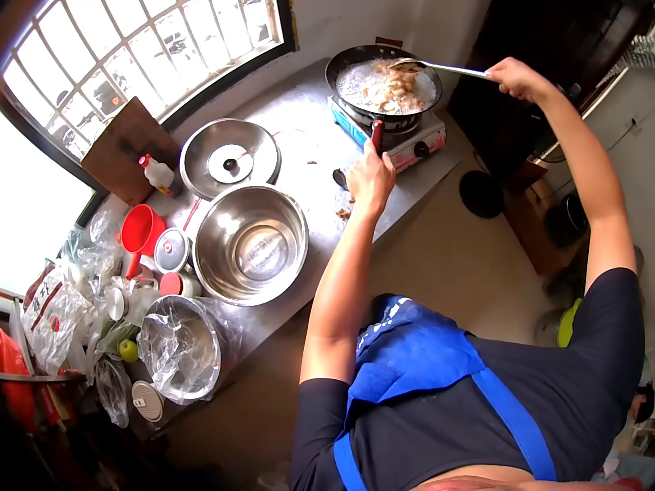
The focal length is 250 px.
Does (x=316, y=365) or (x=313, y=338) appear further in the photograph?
(x=313, y=338)

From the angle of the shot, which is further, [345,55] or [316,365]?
[345,55]

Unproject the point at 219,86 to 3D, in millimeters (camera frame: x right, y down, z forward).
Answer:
(-436, -614, 782)

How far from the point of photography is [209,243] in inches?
26.29

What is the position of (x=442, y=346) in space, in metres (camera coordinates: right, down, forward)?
(0.166, 0.152, 0.324)

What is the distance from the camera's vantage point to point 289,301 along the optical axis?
29.28 inches

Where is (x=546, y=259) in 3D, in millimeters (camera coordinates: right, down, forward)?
(1654, 119, 1385)

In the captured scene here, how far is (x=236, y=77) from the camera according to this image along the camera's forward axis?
795 mm

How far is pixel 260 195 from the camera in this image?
0.704m

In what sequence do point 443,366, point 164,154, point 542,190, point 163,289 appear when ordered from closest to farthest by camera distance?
point 443,366 → point 163,289 → point 164,154 → point 542,190

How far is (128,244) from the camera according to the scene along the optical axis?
72.3 centimetres

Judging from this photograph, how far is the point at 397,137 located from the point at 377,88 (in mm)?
185

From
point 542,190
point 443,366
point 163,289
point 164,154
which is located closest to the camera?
point 443,366

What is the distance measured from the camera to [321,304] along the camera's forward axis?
0.404 metres

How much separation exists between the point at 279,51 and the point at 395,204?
2.638 feet

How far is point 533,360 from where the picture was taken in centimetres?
18.3

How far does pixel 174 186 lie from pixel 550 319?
220.4 centimetres

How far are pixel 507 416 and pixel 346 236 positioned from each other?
367 millimetres

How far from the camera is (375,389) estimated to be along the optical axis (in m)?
0.269

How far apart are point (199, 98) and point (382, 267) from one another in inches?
56.10

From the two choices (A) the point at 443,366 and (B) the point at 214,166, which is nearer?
(A) the point at 443,366

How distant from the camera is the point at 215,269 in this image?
685 mm

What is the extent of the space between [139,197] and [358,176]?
92.2cm
